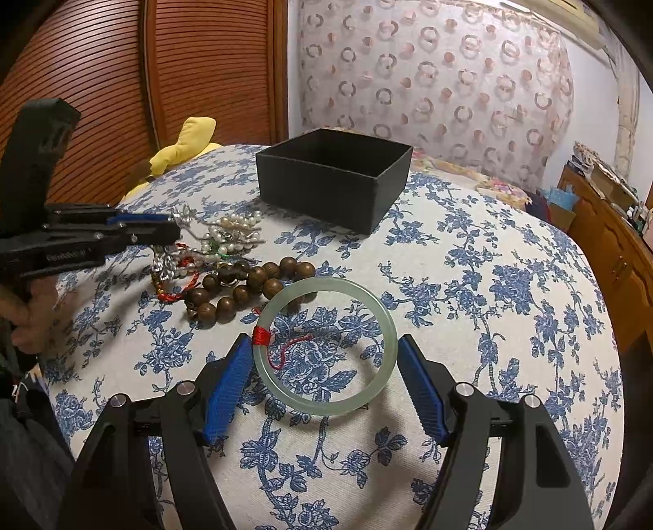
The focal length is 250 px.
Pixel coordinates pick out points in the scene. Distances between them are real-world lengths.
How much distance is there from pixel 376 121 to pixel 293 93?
2.617ft

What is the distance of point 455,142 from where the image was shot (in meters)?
1.597

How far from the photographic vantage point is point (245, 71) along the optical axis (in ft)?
2.786

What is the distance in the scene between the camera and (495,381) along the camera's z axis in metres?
0.122

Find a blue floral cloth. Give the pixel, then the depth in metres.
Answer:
(490,285), 0.179 metres

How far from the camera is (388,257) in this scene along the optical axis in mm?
201

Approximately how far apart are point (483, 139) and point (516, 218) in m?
1.823

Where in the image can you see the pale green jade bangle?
[327,347]

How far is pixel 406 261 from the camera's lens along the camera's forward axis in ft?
0.646

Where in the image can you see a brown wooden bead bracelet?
(245, 288)

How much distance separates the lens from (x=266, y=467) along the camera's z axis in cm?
9.4

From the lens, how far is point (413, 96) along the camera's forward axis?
1.502 meters

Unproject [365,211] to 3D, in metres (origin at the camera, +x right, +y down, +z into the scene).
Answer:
(0.033, -0.053, 0.203)

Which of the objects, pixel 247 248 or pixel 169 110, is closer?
pixel 247 248

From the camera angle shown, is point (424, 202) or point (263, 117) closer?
point (424, 202)

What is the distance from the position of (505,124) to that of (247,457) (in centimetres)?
221.1

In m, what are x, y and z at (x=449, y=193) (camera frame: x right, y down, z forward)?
(0.165, -0.109, 0.293)

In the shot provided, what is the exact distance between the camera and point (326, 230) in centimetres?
22.5

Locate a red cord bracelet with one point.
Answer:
(176,292)

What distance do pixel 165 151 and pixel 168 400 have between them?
683mm
